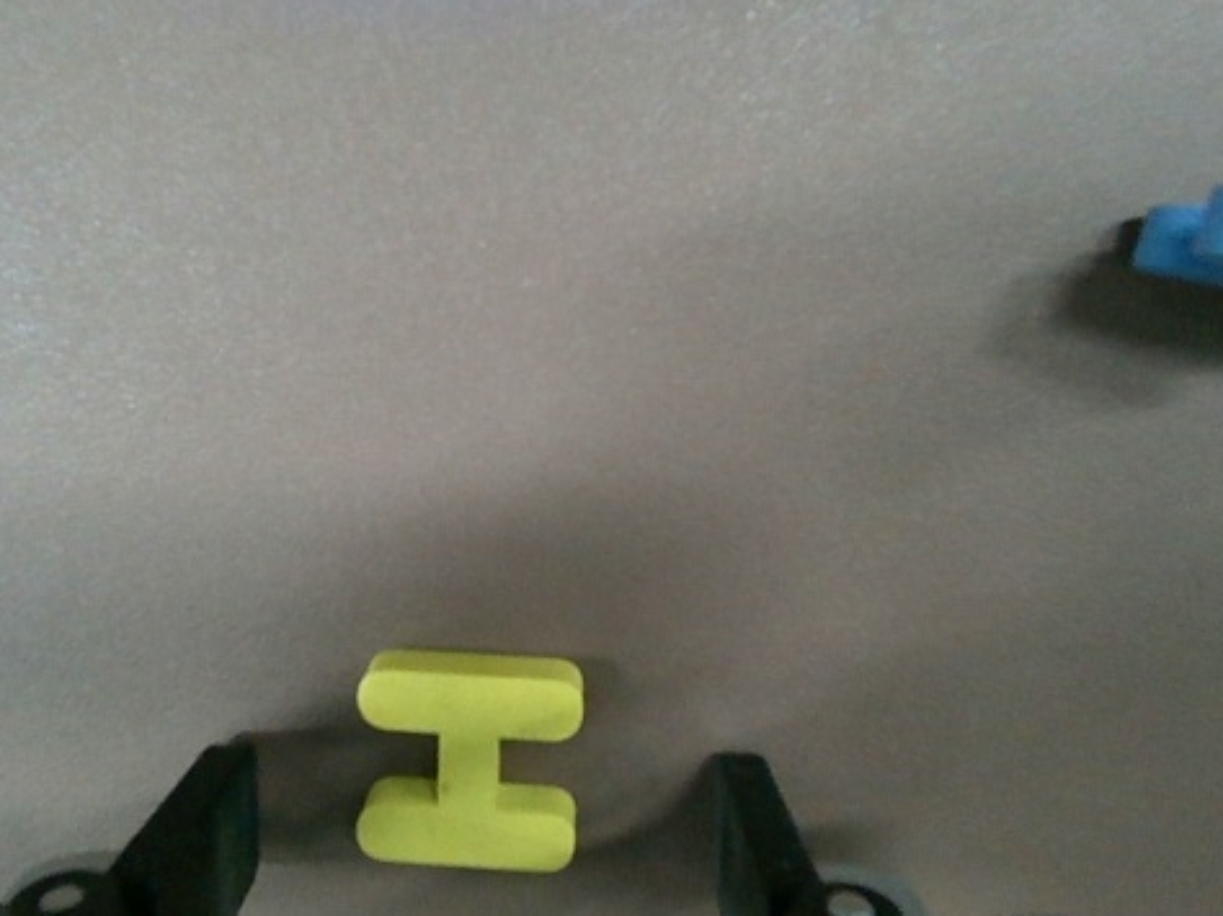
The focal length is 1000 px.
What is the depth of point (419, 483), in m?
0.142
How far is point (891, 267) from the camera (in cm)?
13.5
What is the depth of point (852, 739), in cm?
14.6
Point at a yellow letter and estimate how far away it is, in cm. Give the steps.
Pixel: (468, 757)
Endpoints: (461, 869), (473, 655)
Apparent span = √((473 - 461)² + (869 - 655)²) = 214 px
True span ≈ 3.1 cm
Distance = focal length · true span / apparent span = 1000 · 3.1 / 214 = 14.5 cm
